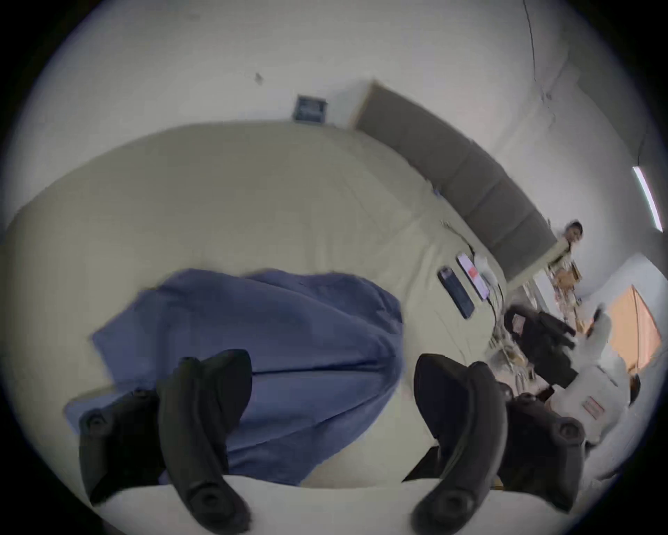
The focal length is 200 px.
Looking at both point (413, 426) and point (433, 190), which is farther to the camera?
point (433, 190)

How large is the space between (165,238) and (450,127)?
100.9cm

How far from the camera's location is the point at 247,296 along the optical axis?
0.809 feet

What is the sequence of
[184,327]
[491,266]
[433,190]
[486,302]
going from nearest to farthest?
[184,327], [486,302], [491,266], [433,190]

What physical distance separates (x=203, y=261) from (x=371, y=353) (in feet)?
0.973

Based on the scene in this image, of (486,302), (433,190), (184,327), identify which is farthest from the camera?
(433,190)

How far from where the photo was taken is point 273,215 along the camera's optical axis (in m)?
0.370

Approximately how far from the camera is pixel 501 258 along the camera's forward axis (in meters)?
0.619

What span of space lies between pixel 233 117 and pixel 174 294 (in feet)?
2.730

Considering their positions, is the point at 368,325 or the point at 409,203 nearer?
the point at 368,325

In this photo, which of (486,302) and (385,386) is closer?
(385,386)

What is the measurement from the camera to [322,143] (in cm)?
66.1

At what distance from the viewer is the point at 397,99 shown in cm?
70.5

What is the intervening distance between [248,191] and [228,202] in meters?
0.057

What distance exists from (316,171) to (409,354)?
508 mm

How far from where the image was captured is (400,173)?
2.314 feet

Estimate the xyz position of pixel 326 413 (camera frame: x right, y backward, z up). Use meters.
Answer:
(-0.011, -0.212, -0.189)

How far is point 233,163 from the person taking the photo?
0.425 meters

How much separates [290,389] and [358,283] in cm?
19.8

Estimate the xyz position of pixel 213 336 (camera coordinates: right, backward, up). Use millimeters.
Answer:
(-154, -212, -88)

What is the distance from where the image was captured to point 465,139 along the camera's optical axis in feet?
1.883

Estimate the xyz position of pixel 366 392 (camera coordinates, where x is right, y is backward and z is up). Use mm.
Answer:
(46, -244, -178)

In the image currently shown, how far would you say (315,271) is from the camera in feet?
1.103
